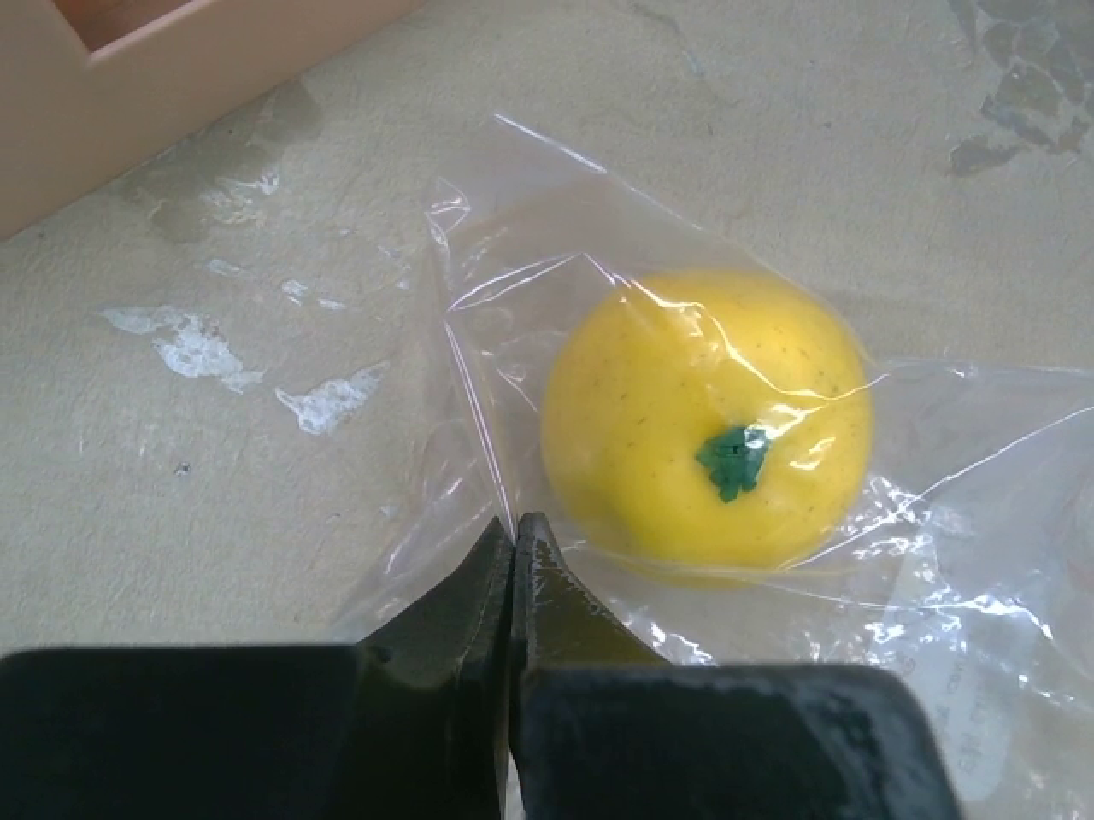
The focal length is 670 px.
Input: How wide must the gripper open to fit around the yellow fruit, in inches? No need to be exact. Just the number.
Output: 3
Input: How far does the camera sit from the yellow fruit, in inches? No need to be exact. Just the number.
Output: 5
